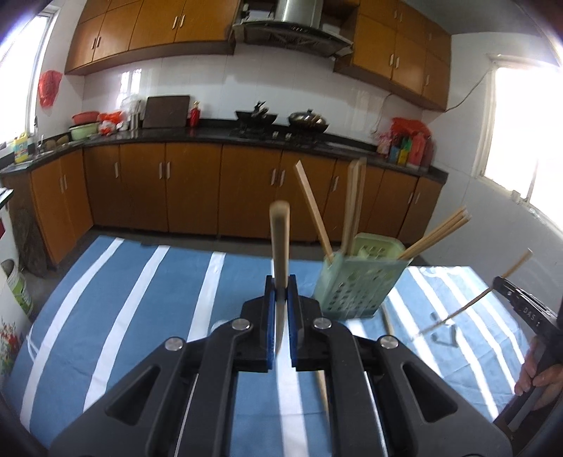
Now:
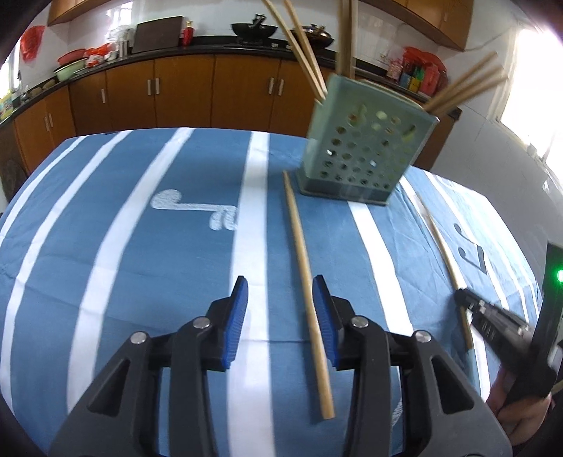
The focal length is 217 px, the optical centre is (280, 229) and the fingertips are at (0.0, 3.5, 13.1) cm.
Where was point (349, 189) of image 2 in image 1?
[347, 313]
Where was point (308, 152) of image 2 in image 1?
[319, 289]
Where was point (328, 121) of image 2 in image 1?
[333, 281]
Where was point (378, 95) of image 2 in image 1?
[368, 262]
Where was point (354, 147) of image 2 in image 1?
[351, 291]
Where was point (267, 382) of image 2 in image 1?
[304, 436]
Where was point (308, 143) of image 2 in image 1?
[318, 281]
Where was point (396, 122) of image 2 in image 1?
[381, 271]
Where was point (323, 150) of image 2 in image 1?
[329, 296]
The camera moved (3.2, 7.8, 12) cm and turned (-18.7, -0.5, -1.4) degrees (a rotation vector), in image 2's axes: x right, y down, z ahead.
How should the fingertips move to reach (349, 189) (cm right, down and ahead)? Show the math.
In image 1: (347, 313)
Lens distortion: too large to triangulate
Estimated depth ≈ 24.4 cm
Right of the camera ≈ 8.1 cm
Down from the camera ≈ -4.7 cm
From the fingertips = (right, down, depth) - fingertips = (8.1, -4.7, 24.4) - (0.0, 3.5, 13.1) = (8.1, -8.2, 11.3) cm
Between the fingers? no
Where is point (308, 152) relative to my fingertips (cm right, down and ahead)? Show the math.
In image 1: (319, 289)
Lens distortion: too large to triangulate
Estimated depth ≈ 23.1 cm
Right of the camera ≈ 3.1 cm
Down from the camera ≈ -8.6 cm
From the fingertips = (right, down, depth) - fingertips = (3.1, -8.6, 23.1) - (0.0, 3.5, 13.1) = (3.1, -12.1, 10.0) cm
Between the fingers? no
